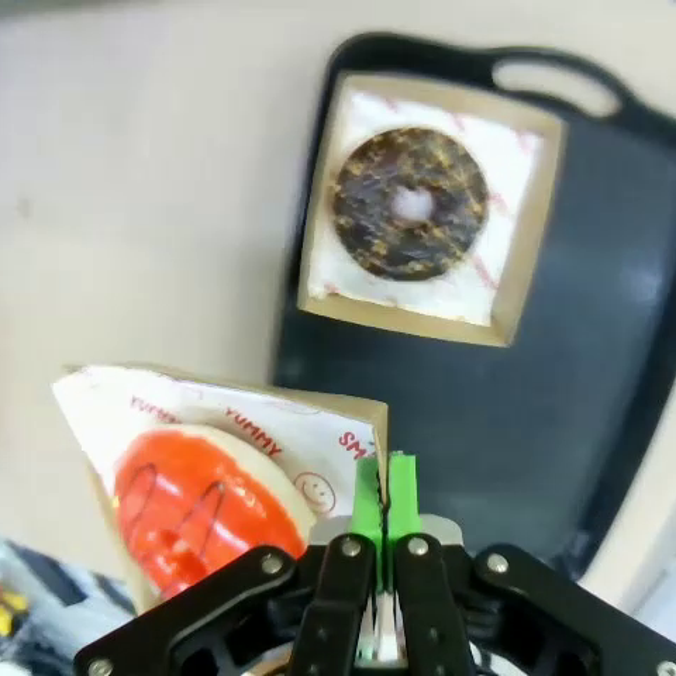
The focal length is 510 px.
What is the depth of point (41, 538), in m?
0.42
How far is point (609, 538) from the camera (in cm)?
41.6
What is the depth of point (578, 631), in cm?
7.5
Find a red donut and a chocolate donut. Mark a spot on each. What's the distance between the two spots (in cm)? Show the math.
Red donut: at (200, 500), depth: about 14.1 cm
Chocolate donut: at (410, 202), depth: about 28.2 cm
Offset across the image: about 14.7 cm
Depth offset = 28.2 - 14.1 = 14.1 cm
Distance = sqrt(offset across the image^2 + depth offset^2) = sqrt(14.7^2 + 14.1^2) = 20.4 cm
